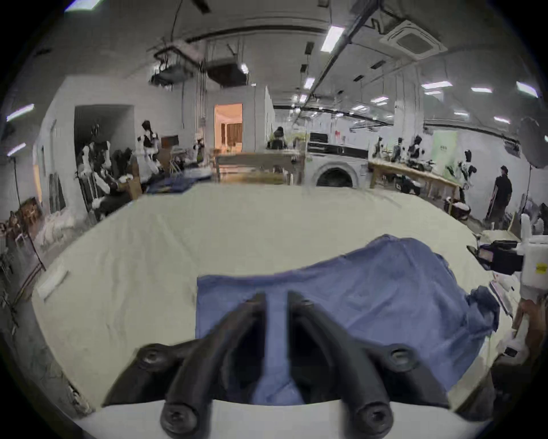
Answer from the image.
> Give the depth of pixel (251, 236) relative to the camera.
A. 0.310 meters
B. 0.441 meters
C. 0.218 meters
B
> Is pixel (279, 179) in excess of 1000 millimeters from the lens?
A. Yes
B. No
A
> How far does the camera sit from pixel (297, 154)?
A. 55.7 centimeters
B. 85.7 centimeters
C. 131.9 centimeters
C
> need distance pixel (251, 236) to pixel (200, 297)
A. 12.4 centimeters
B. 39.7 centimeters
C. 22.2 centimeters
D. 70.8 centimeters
C
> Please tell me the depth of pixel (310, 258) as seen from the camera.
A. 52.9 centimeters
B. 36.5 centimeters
B
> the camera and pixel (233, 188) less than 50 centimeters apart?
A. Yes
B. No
B
